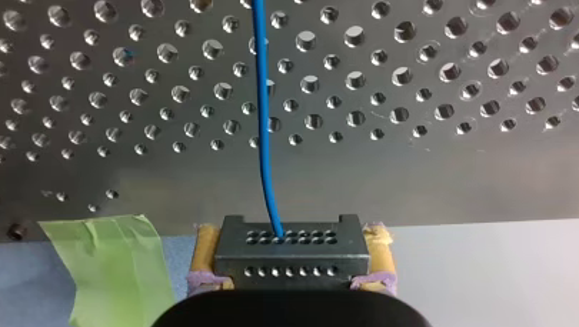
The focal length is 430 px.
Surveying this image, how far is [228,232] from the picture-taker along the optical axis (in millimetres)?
118

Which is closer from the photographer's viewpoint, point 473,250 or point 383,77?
point 383,77

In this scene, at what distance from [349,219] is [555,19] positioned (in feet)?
0.40

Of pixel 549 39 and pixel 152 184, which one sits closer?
pixel 549 39

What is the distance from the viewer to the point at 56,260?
0.31 metres

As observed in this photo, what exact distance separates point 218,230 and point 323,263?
0.03 metres

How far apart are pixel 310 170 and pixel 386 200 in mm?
47

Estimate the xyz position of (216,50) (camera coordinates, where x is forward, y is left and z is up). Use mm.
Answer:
(189, 32, 49)

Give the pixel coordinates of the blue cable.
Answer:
(263, 123)

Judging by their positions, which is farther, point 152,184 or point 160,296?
point 160,296

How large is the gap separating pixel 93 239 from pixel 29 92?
10.3 cm

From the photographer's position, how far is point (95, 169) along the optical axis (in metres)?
0.23

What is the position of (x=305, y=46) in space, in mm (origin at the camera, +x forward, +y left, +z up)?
(185, -7, 50)

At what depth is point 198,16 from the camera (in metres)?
0.18

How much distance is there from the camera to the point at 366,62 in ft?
0.61

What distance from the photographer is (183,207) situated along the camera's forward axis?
0.25 meters

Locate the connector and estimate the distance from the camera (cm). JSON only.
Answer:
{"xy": [290, 254], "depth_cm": 10.8}

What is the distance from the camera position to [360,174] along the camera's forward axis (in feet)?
0.74

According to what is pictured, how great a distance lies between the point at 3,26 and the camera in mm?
181
